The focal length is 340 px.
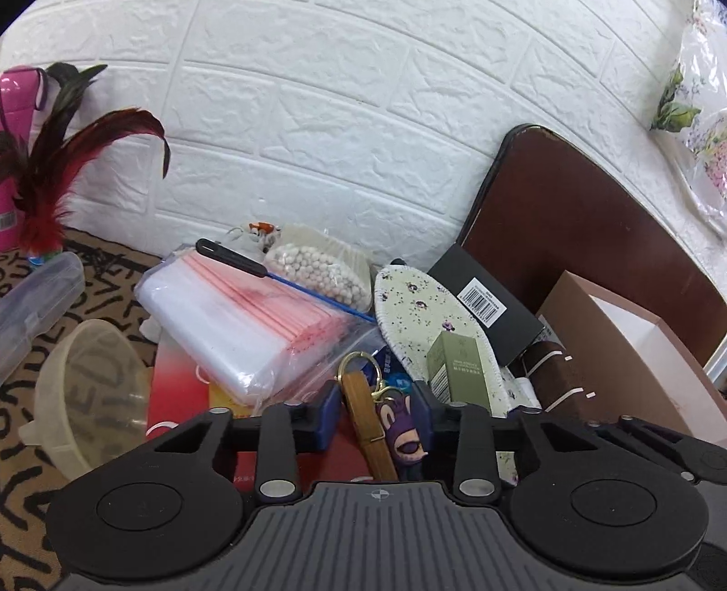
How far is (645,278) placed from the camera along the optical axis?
0.382 meters

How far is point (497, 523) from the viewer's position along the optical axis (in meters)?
0.048

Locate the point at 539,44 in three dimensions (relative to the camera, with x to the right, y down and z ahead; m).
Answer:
(0.157, -0.256, 0.224)

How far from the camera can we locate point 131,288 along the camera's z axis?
24.0 cm

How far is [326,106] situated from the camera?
25.2 cm

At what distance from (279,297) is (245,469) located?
8.8 centimetres

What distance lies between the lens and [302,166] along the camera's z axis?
281 millimetres

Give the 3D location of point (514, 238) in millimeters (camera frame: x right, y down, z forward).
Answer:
(145, -74, 331)

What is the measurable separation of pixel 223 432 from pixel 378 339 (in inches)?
5.07

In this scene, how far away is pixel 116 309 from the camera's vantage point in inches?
8.51

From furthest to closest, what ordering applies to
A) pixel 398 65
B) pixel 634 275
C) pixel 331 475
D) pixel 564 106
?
1. pixel 634 275
2. pixel 564 106
3. pixel 398 65
4. pixel 331 475

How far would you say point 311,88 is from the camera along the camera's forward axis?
241 millimetres

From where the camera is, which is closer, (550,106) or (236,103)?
(236,103)

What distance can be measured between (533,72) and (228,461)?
36.8cm

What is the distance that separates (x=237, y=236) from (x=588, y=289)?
38.5 cm

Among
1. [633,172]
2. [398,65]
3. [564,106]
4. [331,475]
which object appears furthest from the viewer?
[633,172]

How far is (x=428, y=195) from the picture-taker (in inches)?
12.29

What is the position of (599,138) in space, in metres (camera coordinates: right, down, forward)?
(0.250, -0.191, 0.285)

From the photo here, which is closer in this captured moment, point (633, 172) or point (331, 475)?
point (331, 475)

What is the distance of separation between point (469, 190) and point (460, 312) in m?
0.144

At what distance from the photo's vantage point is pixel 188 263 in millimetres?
166

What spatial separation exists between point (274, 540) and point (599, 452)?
2.75 inches

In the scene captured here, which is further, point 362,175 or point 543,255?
point 543,255
